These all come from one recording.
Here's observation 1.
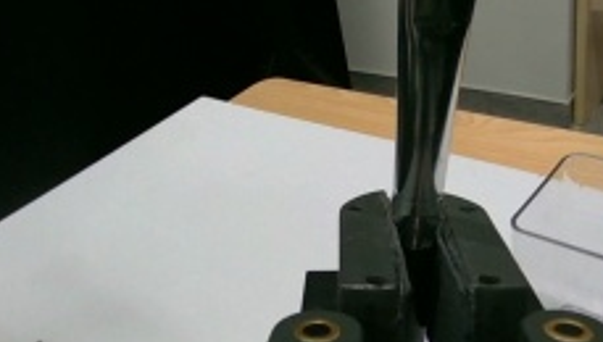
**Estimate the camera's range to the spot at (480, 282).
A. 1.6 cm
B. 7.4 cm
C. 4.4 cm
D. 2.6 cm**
B

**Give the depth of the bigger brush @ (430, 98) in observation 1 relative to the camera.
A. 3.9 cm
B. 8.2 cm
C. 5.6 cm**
B

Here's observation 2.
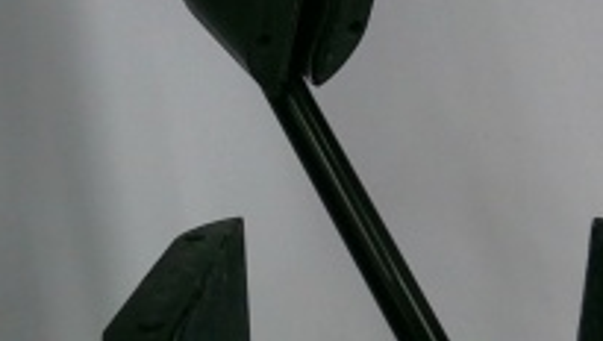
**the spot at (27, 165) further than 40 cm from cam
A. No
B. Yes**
A

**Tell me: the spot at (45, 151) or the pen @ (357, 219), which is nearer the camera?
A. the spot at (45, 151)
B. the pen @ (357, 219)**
B

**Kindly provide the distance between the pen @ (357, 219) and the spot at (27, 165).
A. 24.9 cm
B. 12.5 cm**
B

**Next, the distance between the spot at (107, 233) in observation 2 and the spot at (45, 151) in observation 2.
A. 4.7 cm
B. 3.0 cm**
B

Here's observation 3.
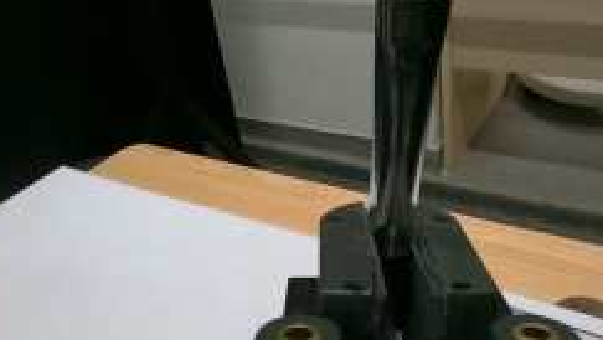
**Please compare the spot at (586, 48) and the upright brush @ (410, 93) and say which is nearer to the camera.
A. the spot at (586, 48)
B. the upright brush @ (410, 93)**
B

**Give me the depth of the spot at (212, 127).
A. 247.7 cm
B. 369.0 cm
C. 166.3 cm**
C

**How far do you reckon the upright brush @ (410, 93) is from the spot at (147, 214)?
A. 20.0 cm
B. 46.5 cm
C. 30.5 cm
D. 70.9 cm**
B

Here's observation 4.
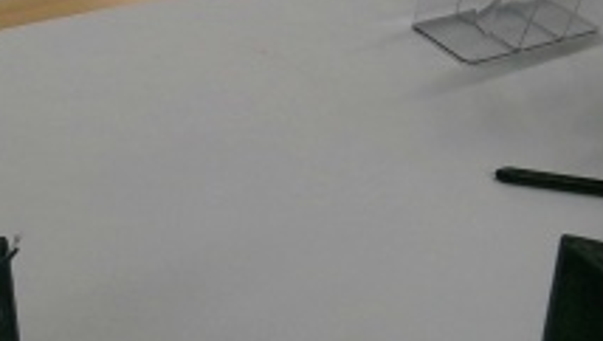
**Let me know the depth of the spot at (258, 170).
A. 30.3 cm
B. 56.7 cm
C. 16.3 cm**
A

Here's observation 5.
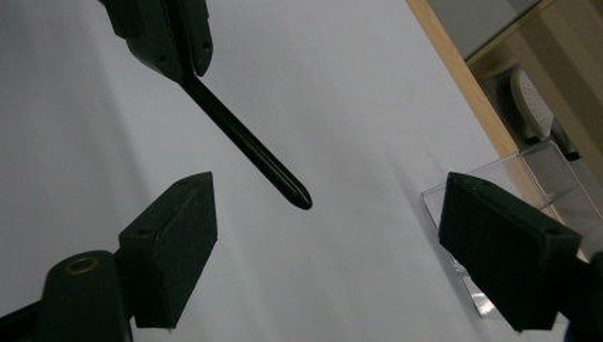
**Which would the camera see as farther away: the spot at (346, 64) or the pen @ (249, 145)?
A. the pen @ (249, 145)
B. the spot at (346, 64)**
B

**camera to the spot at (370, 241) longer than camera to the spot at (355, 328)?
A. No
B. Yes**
B

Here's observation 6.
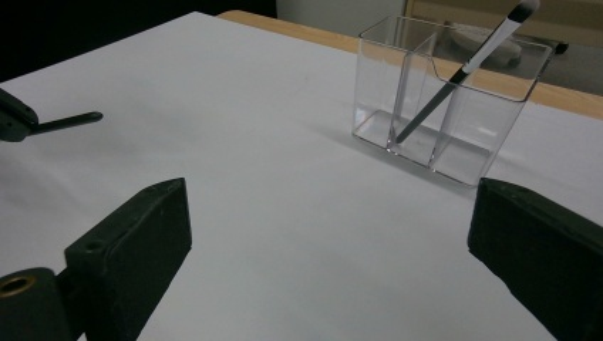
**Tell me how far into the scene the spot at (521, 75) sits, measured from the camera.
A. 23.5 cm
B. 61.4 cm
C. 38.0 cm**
A

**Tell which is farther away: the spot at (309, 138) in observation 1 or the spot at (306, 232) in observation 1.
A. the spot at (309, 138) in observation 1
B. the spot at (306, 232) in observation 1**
A

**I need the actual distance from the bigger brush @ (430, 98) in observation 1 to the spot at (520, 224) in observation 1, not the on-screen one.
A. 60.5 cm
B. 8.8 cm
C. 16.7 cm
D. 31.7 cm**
C

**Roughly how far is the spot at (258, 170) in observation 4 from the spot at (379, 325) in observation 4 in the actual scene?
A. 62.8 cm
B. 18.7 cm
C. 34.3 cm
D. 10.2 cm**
D

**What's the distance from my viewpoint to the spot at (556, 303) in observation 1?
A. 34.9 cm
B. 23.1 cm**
B

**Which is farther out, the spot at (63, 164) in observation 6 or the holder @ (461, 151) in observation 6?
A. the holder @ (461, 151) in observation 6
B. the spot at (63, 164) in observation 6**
B

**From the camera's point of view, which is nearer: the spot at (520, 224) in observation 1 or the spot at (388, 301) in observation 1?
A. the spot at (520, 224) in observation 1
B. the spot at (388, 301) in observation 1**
B

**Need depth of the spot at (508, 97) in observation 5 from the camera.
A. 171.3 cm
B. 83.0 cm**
A

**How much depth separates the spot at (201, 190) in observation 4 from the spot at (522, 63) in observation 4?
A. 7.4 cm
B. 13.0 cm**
B

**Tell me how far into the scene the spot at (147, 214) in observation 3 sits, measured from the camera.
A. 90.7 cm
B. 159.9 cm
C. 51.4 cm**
C

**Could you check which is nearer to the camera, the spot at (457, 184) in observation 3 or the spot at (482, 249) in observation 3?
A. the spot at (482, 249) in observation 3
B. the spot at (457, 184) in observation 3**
A

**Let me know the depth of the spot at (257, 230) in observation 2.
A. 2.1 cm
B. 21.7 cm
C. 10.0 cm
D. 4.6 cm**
B

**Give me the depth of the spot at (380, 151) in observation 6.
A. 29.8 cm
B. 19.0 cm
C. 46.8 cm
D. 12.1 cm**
A

